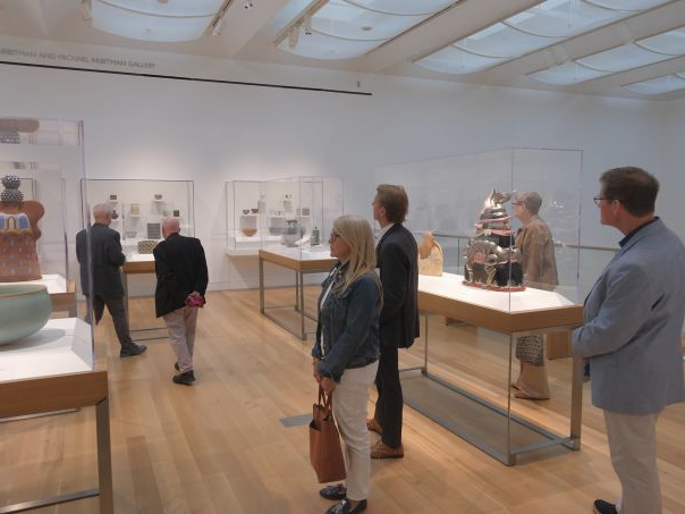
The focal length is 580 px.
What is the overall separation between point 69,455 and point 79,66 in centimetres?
649

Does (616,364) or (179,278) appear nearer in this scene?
(616,364)

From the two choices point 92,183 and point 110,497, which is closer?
point 110,497

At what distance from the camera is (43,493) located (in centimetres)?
288

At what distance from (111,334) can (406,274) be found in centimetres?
429

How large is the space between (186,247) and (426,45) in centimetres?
569

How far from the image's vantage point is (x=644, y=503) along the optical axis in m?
2.25

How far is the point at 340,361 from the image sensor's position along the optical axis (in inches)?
92.0

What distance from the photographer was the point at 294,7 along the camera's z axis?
290 inches

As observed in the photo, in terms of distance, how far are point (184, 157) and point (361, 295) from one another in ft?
23.8

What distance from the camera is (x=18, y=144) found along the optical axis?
2.33m

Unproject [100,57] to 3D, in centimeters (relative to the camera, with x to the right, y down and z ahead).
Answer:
(-344, -283, 822)

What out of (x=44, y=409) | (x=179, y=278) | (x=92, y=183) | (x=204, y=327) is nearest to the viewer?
(x=44, y=409)

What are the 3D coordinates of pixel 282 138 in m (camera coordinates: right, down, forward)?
(-0.98, -1.94, 9.53)

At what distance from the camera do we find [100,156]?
837 centimetres

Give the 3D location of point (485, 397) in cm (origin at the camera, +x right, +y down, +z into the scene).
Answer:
(107, 105, 431)

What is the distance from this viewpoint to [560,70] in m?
10.7

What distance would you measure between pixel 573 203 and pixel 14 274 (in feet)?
10.4

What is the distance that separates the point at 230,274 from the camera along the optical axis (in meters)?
9.45

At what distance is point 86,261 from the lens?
255 centimetres

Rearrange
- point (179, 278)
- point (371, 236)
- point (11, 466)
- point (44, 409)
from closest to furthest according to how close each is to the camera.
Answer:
point (44, 409), point (371, 236), point (11, 466), point (179, 278)

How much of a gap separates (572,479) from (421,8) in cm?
596

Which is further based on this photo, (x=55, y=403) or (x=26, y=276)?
(x=26, y=276)
